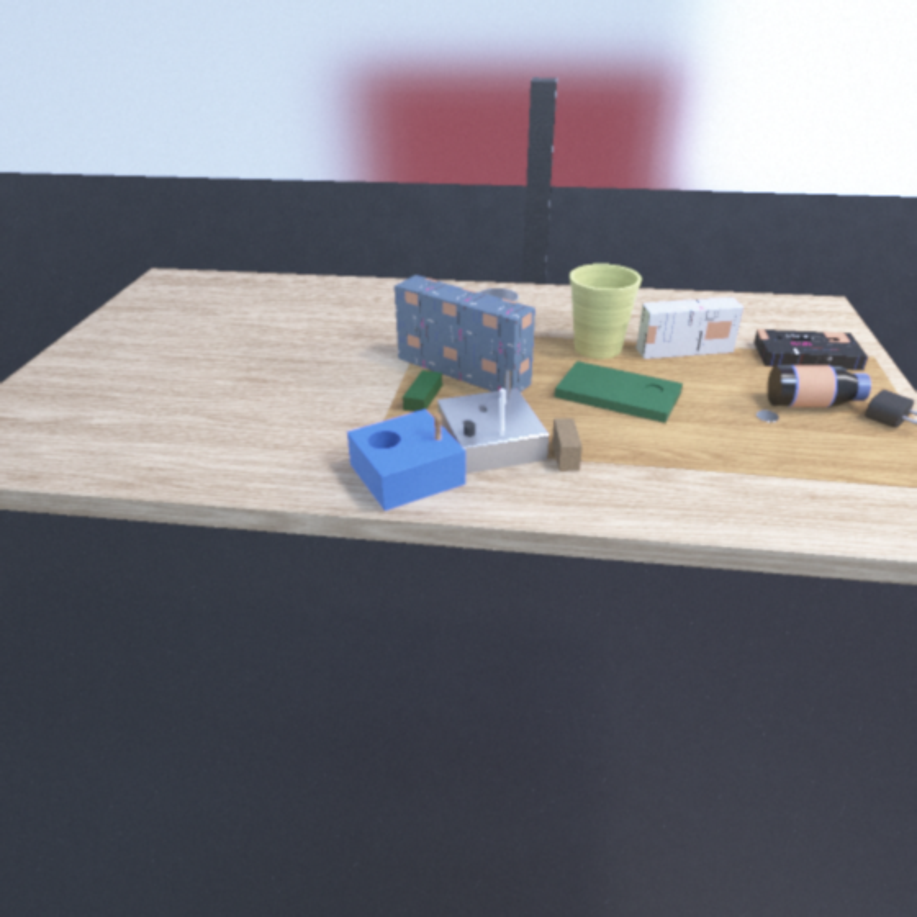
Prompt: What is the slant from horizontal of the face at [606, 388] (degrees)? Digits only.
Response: 0

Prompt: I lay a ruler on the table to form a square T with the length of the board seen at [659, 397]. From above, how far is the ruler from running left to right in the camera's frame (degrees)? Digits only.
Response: 63

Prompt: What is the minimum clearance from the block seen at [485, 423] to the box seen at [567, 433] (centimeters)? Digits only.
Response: 0.9

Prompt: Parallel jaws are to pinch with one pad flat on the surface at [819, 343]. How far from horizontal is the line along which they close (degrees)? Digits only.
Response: 90

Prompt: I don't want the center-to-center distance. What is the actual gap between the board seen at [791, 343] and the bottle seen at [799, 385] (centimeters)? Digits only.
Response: 6.3

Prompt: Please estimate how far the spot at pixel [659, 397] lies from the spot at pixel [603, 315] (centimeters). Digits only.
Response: 12.9

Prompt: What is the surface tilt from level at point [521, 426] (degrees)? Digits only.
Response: 0

